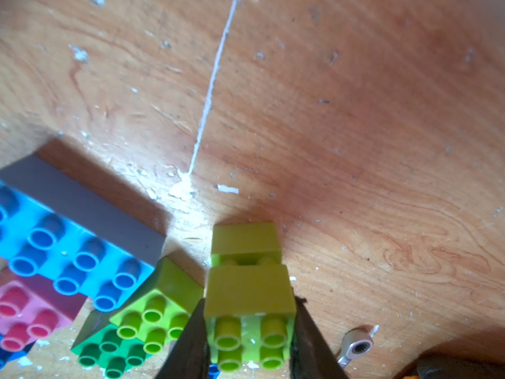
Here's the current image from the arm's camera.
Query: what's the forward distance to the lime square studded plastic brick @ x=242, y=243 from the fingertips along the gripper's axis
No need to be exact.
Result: 2 cm
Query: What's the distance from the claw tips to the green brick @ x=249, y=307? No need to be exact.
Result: 2 cm
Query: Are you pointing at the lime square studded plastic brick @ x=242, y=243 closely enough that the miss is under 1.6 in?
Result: yes
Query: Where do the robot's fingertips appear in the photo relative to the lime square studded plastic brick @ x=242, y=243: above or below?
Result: below
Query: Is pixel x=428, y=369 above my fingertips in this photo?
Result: no
